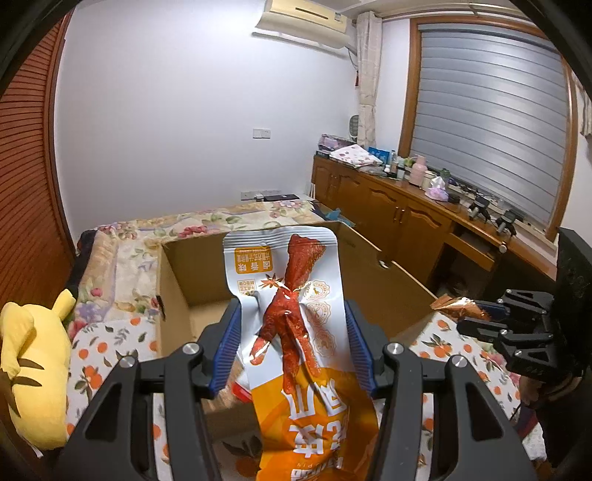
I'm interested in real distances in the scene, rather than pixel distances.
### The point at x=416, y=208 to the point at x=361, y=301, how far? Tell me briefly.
They're about 123 cm apart.

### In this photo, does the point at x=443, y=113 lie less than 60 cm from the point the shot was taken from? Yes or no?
no

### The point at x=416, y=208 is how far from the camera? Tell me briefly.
Depth: 133 cm.

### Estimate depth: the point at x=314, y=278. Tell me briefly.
The point at x=314, y=278 sits about 13 cm away.

